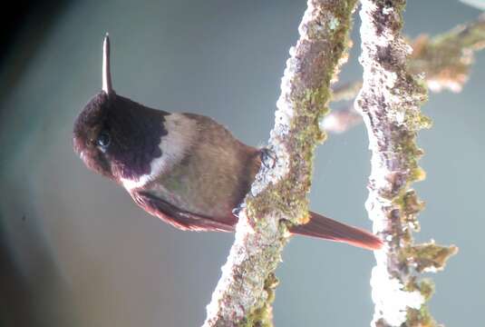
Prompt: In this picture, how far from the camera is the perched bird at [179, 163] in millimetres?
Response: 150 mm.

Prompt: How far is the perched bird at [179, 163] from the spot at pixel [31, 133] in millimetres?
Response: 60 mm.

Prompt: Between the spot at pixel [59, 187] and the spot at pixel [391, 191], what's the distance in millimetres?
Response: 101 mm.

